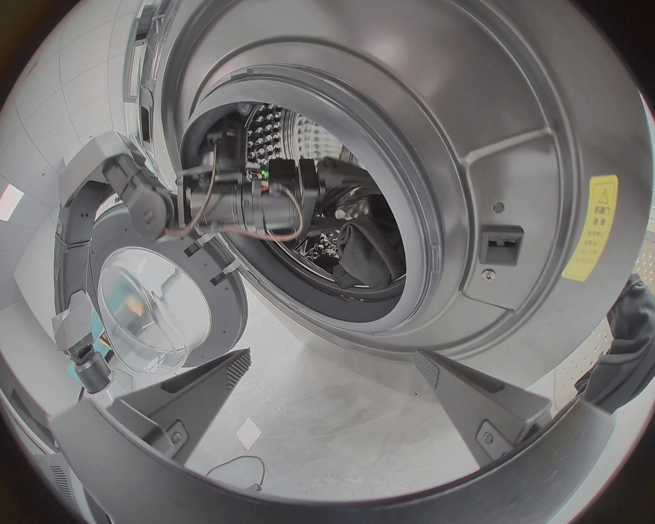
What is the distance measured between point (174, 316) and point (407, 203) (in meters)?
0.39

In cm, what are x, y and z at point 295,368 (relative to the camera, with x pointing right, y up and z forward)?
(-11.3, -37.8, 55.7)

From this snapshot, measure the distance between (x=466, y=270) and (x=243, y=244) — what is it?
32.0cm

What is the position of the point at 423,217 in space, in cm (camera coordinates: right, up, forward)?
(5.0, 2.3, 8.5)

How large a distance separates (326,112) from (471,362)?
0.24 meters

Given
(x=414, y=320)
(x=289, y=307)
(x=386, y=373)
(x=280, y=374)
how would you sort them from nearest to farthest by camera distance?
(x=414, y=320) < (x=386, y=373) < (x=289, y=307) < (x=280, y=374)

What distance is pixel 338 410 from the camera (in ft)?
1.31

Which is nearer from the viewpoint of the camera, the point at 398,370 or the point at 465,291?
the point at 465,291

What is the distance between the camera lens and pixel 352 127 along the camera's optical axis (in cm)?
7.1

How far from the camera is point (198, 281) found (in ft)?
1.00

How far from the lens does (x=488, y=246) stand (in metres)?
0.07

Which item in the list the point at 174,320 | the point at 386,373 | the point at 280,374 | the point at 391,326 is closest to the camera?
the point at 391,326

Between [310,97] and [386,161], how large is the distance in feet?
0.17

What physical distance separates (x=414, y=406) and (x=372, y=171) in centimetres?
51.3

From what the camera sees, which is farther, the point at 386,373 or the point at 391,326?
the point at 386,373

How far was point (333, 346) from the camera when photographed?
37.3 cm

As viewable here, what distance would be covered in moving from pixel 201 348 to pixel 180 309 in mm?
165

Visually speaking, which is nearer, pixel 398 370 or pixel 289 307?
pixel 398 370

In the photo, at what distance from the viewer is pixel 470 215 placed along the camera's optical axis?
7.1cm

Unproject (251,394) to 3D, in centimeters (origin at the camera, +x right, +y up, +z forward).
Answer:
(-28.1, -49.1, 52.5)

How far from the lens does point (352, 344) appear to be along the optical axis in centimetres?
29.5

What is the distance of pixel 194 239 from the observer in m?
0.28

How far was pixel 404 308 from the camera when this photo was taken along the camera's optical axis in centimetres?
14.6
